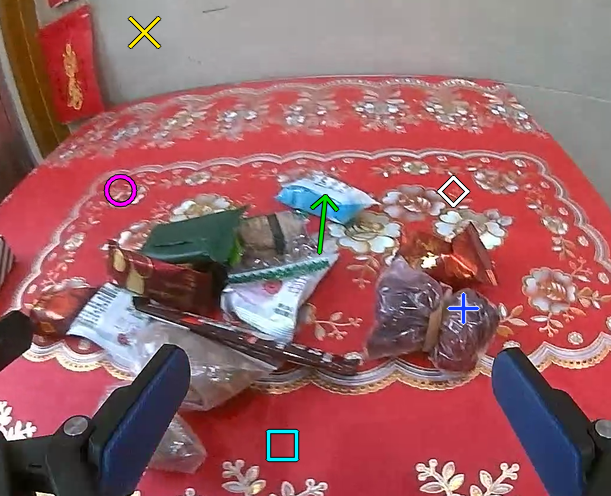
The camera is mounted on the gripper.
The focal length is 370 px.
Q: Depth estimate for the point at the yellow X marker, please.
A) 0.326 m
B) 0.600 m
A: B
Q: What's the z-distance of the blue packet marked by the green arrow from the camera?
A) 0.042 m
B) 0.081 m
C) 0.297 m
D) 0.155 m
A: C
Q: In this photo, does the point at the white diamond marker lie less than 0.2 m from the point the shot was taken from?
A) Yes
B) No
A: B
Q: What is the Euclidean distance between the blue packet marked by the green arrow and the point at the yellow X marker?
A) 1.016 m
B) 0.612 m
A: B
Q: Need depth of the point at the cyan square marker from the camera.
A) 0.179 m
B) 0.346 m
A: A
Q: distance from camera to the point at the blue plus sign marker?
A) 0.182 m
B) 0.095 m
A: A
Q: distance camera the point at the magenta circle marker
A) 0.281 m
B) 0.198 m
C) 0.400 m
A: C
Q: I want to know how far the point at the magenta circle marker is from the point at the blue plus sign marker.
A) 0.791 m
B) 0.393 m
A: B
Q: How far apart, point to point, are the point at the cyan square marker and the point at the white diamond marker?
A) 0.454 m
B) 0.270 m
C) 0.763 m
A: B
